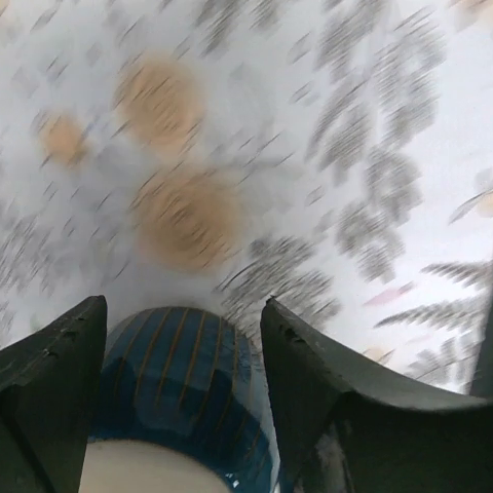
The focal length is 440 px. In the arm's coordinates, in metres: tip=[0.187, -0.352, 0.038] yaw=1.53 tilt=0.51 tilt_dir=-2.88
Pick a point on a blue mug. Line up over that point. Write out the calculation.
Blue mug: pixel (184, 401)
Going straight down, the gripper lands at: (193, 274)
Offset right in the picture ≈ 0.006 m (as if seen from straight overhead; perspective puts the point's pixel left of the landing spot)
Offset up in the picture ≈ -0.016 m
Picture right, in the arm's axes = (cos(yaw), sin(yaw)) = (cos(1.53), sin(1.53)) = (0.041, 0.999)
Picture up, in the arm's axes = (-sin(yaw), cos(yaw)) = (-0.999, 0.041)
Move = offset right · picture right + offset up · picture up = 0.006 · (0.041, 0.999) + (-0.016) · (-0.999, 0.041) = (0.016, 0.005) m
New position = tip + move = (0.187, -0.352) + (0.016, 0.005) = (0.203, -0.347) m
Distance to move = √(0.016² + 0.005²) = 0.017 m
Lined up before the move (within 0.02 m)? 0.017 < 0.02, so yes
